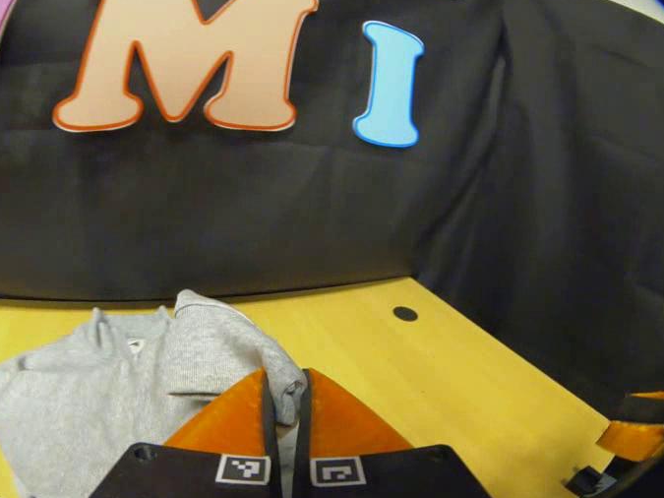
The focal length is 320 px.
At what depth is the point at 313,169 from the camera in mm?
465

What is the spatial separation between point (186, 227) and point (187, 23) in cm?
32.5

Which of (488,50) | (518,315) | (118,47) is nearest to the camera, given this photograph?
(118,47)

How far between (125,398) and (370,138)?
55.4 cm

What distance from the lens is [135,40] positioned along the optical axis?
0.803ft

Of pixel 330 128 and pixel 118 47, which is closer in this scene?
pixel 118 47

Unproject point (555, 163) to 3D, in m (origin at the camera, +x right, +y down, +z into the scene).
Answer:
(0.529, -0.213, 0.572)

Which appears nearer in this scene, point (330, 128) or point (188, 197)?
point (188, 197)

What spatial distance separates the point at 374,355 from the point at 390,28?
1.999ft

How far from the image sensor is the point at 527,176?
2.056 ft

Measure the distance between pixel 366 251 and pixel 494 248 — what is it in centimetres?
39.6

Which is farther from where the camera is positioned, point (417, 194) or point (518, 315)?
point (518, 315)

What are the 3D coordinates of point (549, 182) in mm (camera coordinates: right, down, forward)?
(510, -165, 587)

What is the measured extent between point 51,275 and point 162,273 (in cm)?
18.6

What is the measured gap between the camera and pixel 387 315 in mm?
583

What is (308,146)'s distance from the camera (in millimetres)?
442

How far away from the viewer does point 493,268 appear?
2.511 ft

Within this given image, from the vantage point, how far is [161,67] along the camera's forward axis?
0.28 meters

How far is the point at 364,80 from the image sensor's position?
433 millimetres

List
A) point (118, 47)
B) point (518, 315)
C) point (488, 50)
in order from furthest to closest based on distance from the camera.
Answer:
1. point (518, 315)
2. point (488, 50)
3. point (118, 47)

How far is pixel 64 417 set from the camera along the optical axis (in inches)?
7.99

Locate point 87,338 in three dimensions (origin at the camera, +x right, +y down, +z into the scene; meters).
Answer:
(-0.336, 0.148, 0.326)

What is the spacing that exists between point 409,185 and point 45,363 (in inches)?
27.08
